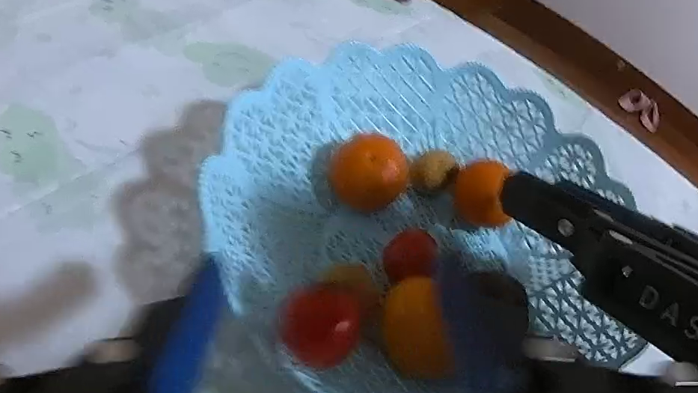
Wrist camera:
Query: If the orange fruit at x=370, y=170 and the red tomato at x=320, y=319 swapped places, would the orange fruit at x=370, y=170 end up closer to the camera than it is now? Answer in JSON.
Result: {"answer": "yes"}
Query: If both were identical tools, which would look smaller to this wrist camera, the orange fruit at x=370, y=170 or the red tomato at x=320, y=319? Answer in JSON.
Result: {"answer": "the orange fruit"}
